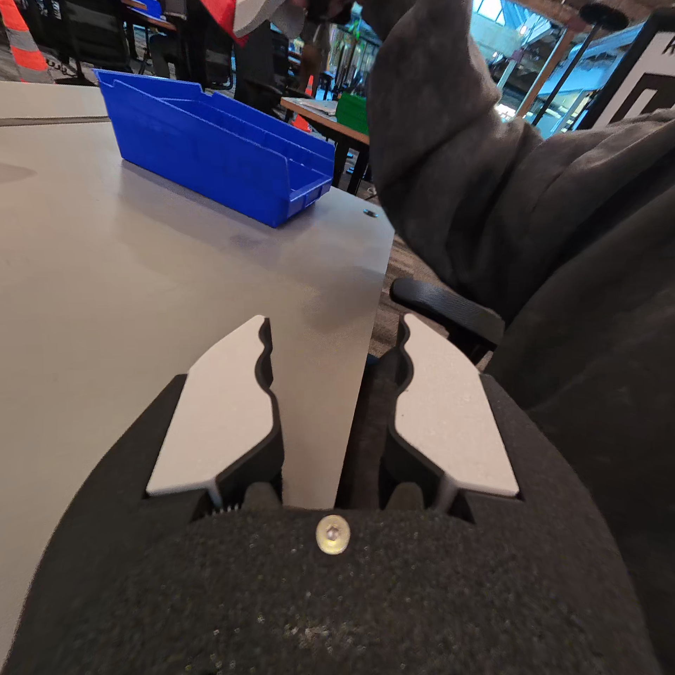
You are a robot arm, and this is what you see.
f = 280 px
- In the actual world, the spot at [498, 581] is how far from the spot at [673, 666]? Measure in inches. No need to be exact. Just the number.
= 8
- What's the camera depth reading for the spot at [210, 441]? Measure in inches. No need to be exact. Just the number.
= 3
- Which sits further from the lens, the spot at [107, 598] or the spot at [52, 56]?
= spot at [52, 56]
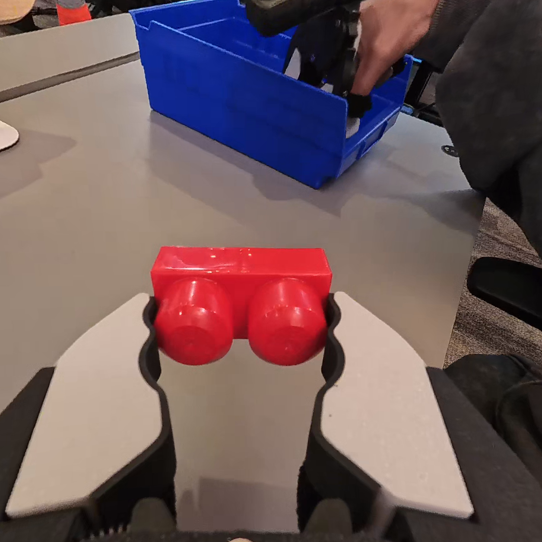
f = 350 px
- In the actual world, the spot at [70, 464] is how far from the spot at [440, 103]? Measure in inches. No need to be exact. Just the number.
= 17
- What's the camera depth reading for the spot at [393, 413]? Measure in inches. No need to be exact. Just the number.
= 3
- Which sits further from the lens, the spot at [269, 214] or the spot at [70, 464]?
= spot at [269, 214]
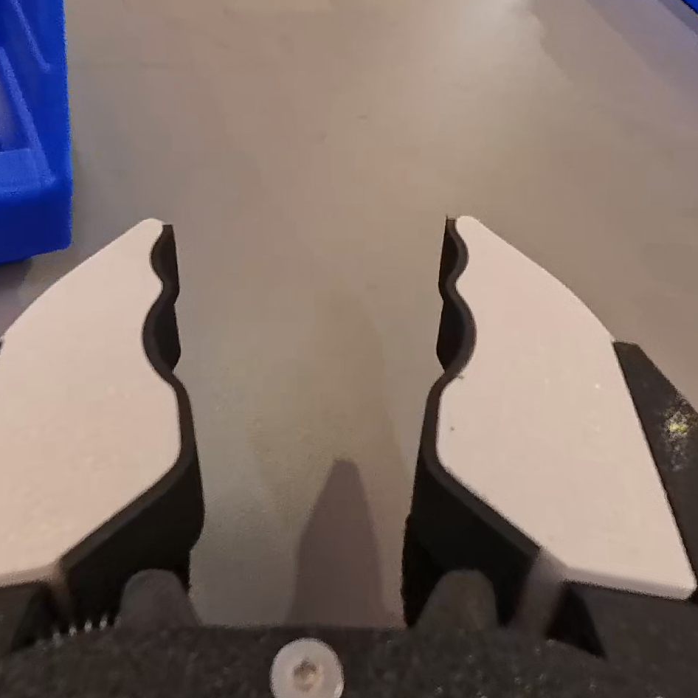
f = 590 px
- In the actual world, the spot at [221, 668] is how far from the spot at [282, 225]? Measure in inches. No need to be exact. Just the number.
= 7
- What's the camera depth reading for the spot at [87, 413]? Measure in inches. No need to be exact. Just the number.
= 3
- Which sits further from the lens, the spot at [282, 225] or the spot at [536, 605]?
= spot at [282, 225]
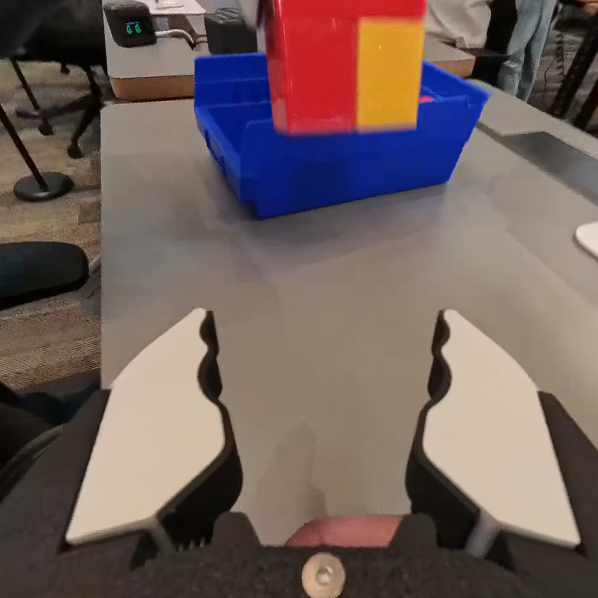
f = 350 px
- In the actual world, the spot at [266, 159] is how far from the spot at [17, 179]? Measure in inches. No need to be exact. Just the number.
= 84
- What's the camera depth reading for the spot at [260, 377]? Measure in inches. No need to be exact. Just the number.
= 10
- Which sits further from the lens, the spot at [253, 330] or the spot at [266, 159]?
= spot at [266, 159]
